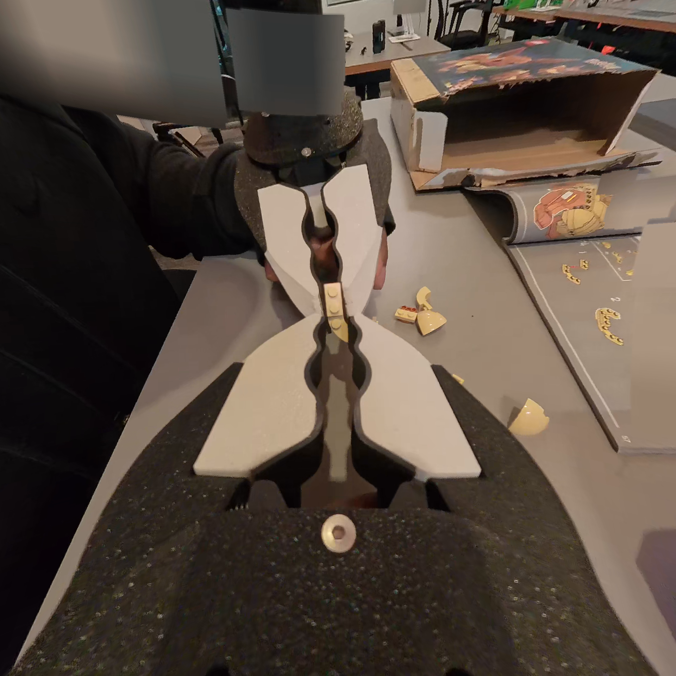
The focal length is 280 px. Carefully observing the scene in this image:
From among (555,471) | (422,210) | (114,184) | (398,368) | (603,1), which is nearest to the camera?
(398,368)

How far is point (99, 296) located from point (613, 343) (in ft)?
1.166

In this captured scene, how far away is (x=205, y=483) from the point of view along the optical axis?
61 millimetres

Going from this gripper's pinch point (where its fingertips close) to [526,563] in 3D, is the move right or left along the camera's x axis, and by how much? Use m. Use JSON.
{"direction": "right", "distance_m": 0.031}

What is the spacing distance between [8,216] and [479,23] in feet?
18.275

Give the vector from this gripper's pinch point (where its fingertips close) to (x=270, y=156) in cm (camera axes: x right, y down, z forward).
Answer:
(-3.9, -9.6, 2.0)

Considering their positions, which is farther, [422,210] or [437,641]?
[422,210]

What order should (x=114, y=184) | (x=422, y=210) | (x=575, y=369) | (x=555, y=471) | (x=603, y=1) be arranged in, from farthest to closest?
(x=603, y=1) → (x=422, y=210) → (x=114, y=184) → (x=575, y=369) → (x=555, y=471)

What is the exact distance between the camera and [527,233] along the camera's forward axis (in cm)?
24.3

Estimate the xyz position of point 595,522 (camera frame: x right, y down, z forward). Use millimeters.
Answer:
(123, 88, 135)

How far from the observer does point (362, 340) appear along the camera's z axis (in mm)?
108

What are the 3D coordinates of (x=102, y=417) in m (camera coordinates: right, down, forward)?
(-0.159, 0.053, 0.191)

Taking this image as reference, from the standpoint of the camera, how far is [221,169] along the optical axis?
0.876 feet

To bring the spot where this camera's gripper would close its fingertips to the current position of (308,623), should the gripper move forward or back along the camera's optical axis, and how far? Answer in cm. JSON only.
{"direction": "back", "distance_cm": 10.4}

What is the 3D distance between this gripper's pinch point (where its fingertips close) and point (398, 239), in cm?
18.9

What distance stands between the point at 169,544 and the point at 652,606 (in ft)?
0.614

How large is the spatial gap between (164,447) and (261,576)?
39mm

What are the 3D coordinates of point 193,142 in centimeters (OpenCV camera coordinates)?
(-170.9, -231.3, 335.4)

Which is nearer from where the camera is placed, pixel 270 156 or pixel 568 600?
pixel 568 600

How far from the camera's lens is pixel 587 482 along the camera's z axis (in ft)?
0.476

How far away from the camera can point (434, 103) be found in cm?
34.2

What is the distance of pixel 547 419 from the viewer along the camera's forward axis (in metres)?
0.159

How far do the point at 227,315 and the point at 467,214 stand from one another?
272 mm

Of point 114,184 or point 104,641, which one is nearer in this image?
point 104,641

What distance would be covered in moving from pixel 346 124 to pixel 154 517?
0.195 metres

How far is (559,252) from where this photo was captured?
24.7 centimetres

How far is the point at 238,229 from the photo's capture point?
0.284m
